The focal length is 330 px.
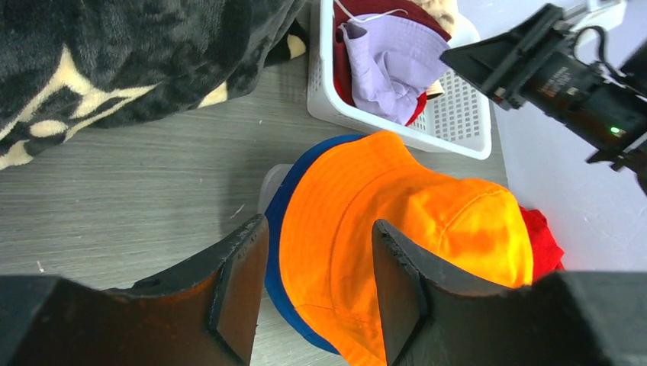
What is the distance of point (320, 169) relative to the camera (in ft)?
0.962

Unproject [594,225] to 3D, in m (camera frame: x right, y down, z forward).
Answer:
(0.564, 0.084, 0.677)

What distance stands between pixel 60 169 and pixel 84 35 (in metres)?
0.197

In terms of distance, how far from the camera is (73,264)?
300 mm

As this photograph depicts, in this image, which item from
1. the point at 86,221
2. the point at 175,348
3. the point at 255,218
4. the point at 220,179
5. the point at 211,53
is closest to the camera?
the point at 175,348

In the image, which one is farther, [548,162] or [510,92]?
[548,162]

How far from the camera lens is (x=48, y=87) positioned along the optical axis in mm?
180

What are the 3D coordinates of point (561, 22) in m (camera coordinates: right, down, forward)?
(0.242, -0.165, 0.330)

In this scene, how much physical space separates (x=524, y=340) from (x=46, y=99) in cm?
24.6

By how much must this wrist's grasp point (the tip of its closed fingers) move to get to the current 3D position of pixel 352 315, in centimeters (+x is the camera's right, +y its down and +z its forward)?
(2.4, 7.9, 9.4)

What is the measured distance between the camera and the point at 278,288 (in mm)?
305

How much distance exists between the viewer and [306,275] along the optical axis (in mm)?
272

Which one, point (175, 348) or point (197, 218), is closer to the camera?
point (175, 348)

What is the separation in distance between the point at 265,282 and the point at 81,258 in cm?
17.3

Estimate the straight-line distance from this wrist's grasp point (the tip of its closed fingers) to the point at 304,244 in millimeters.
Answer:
128

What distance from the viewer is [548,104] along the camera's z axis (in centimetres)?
35.4

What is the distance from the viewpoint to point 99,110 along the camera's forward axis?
24.4 centimetres

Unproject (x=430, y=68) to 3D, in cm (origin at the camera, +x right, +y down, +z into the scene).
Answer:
(17.6, -19.2, 53.9)

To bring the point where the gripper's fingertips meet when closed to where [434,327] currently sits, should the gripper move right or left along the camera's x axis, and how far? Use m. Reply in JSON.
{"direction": "right", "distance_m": 0.024}

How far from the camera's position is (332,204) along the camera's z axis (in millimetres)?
271

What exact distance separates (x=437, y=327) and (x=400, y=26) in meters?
0.539

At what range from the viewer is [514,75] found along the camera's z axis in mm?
362

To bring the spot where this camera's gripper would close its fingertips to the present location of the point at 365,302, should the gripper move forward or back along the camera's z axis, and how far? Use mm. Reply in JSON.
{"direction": "forward", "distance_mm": 84}

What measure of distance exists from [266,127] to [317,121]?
0.278ft

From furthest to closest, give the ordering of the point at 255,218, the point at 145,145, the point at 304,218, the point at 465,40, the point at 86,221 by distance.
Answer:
the point at 465,40 > the point at 145,145 > the point at 86,221 > the point at 304,218 > the point at 255,218

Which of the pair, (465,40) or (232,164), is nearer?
(232,164)

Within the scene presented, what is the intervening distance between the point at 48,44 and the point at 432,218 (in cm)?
24.4
